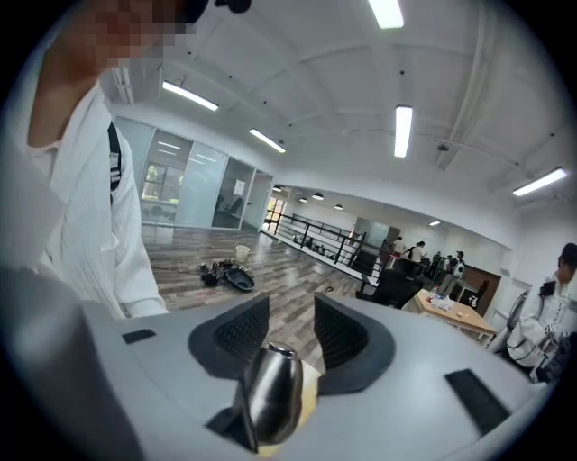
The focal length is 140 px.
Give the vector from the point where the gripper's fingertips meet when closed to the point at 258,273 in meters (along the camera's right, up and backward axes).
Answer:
(-0.575, -0.821, -2.309)

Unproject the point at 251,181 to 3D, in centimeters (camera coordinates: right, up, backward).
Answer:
(-141.1, 168.7, -486.5)

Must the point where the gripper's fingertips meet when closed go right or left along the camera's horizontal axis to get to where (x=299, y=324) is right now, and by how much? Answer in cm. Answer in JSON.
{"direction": "right", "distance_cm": 12.9}

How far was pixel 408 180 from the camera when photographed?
2747mm

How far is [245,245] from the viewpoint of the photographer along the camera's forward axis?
3652 mm

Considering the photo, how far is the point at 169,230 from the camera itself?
2.842 m

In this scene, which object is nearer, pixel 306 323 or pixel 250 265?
pixel 306 323

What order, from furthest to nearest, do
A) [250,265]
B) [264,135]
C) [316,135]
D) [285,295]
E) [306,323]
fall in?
[316,135] → [264,135] → [250,265] → [285,295] → [306,323]

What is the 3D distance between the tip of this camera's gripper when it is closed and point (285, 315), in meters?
1.786

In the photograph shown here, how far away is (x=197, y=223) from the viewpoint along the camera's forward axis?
3.858 metres

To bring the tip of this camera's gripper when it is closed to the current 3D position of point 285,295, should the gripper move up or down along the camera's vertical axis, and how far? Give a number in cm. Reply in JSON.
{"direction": "down", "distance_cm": 101.8}

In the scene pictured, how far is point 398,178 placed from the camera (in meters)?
2.901

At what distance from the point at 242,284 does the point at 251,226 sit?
3.948 m

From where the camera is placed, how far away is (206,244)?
114.34 inches

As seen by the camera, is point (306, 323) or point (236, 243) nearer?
point (306, 323)

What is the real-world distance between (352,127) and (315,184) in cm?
209.3

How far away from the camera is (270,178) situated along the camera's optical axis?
5.461m

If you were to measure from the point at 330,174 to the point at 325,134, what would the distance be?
4.055 ft

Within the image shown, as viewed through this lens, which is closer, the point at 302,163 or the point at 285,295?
the point at 285,295

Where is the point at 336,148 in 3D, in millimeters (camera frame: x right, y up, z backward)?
(1515, 2523, -3905)

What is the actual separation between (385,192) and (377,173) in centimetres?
58.2

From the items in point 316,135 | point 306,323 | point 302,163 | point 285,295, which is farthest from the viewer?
point 302,163

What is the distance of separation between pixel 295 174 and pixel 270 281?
4.057 metres

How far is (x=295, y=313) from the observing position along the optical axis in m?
1.606

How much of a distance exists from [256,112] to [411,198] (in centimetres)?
473.8

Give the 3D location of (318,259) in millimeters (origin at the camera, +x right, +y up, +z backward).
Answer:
(908, -1048, -4132)

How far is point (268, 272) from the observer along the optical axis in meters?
2.554
